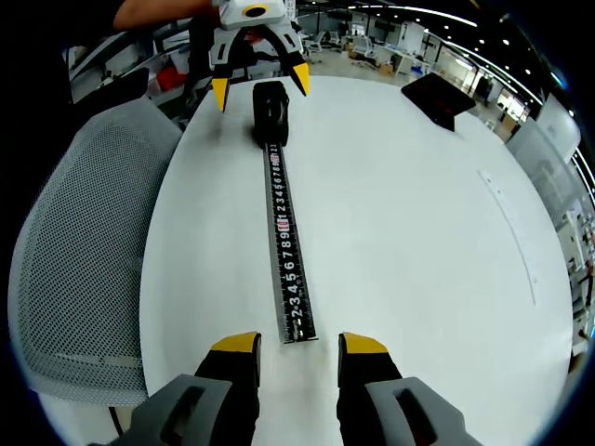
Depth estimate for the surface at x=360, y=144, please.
roughly 0.256 m

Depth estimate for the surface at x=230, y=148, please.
roughly 0.253 m

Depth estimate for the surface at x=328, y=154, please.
roughly 0.243 m

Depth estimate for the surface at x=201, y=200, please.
roughly 0.207 m

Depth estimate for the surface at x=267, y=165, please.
roughly 0.225 m

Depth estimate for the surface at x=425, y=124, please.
roughly 0.315 m

